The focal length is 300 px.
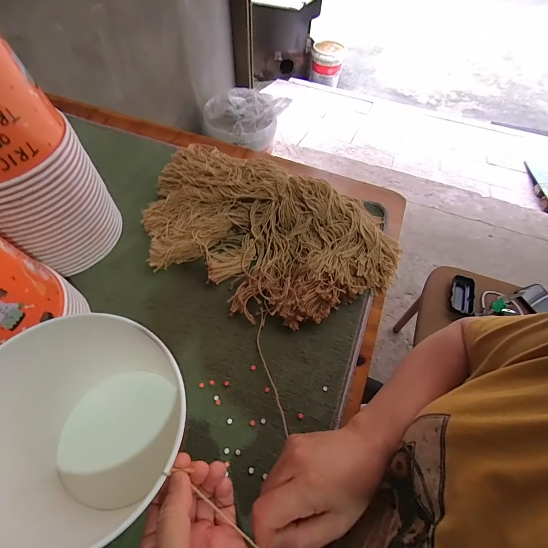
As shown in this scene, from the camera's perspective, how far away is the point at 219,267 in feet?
1.438

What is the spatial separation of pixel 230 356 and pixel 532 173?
8.036 ft

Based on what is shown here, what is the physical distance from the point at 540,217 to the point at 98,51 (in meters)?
1.939

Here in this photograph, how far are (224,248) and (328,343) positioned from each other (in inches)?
8.05

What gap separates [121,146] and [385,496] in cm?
66.9

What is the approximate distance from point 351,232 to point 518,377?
244 mm

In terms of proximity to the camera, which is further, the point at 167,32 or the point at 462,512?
the point at 167,32

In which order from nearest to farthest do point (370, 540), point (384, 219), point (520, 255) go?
1. point (370, 540)
2. point (384, 219)
3. point (520, 255)

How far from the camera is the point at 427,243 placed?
138.6 centimetres

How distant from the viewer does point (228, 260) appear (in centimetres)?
44.7

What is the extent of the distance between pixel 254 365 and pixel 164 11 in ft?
3.920

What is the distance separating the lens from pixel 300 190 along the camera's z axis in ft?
1.425

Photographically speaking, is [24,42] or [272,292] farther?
[24,42]

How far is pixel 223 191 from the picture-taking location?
0.450 m

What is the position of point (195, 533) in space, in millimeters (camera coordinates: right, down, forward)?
(-57, 187, 219)

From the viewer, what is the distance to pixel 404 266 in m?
1.319

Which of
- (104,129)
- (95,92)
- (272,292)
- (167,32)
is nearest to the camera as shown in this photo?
(272,292)

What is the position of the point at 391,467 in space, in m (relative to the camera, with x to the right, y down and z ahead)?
(0.099, 0.164, 0.257)

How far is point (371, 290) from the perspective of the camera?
0.438 meters

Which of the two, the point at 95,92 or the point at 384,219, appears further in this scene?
the point at 95,92

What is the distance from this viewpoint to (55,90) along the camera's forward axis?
29.49 inches

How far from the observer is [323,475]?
236mm

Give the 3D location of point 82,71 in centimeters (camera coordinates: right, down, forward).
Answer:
(-49.9, -52.5, 78.9)
